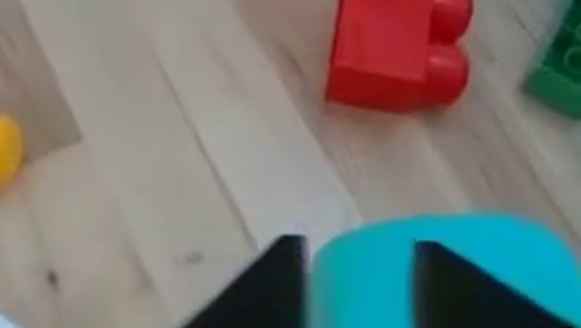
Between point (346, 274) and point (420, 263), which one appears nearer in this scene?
point (420, 263)

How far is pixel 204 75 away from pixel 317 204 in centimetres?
7.7

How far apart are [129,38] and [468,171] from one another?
162mm

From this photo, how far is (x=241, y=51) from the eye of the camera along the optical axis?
0.324 m

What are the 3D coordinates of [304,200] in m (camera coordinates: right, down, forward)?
(0.006, 0.015, 0.299)

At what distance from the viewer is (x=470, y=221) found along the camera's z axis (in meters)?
0.215

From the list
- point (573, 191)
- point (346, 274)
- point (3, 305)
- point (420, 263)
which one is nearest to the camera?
point (420, 263)

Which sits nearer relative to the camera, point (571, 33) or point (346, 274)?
point (346, 274)

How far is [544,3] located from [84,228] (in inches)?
9.53

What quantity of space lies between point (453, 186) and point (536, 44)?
0.290 feet

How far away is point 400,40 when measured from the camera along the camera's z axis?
0.296 m

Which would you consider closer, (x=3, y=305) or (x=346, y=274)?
(x=346, y=274)

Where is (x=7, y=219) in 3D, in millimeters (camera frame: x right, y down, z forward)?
(-112, 22, 284)

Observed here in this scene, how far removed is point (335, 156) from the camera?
307 millimetres

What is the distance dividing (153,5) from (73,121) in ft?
0.222

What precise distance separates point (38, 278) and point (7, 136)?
5.6 cm

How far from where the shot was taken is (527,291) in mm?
207

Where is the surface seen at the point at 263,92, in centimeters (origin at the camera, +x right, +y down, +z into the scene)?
(-1.2, -3.2, 31.6)

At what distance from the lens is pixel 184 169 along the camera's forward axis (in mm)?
299

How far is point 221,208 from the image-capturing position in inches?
11.58

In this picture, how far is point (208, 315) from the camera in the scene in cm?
7.8

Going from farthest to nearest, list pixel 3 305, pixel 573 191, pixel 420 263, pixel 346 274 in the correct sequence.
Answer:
pixel 573 191 > pixel 3 305 > pixel 346 274 > pixel 420 263

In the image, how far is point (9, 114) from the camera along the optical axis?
0.989ft
